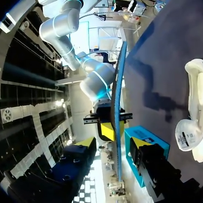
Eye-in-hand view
sensor-to-insole at (118, 106) distance (m)	0.11
the point at (81, 127) distance to camera (m)	7.90
lens-to-point at (159, 118) distance (m)	0.39
depth reading for the point at (170, 131) (m)	0.30
range to the point at (58, 87) (m)	7.06
3D dist the point at (81, 127) to the insole at (118, 106) (m)	8.34
